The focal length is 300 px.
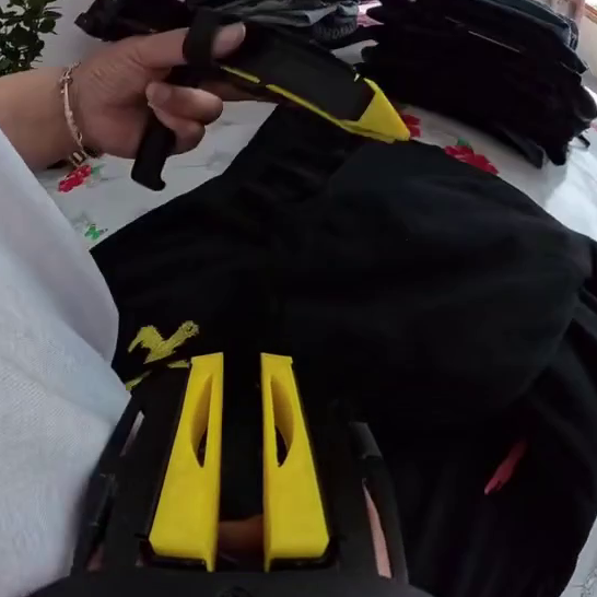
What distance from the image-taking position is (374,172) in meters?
0.338

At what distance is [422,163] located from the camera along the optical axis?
0.353 meters

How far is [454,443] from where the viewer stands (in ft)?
0.644

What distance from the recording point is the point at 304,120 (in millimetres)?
403

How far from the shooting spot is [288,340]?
0.238m

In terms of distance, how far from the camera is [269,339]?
239 millimetres

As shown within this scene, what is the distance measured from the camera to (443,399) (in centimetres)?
21.0

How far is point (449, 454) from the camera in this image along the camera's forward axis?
0.191 metres
